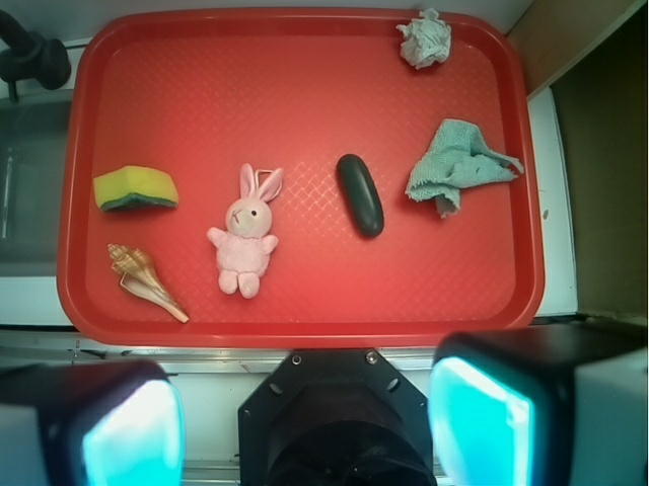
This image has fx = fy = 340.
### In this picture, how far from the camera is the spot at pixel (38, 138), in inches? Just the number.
11.8

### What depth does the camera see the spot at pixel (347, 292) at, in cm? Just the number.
28.5

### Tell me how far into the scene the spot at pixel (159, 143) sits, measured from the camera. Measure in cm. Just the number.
29.3

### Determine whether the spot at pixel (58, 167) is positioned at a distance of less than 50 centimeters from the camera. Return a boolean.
true

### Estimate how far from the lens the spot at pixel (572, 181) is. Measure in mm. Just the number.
307

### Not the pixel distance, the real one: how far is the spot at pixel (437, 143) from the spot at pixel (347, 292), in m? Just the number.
0.154

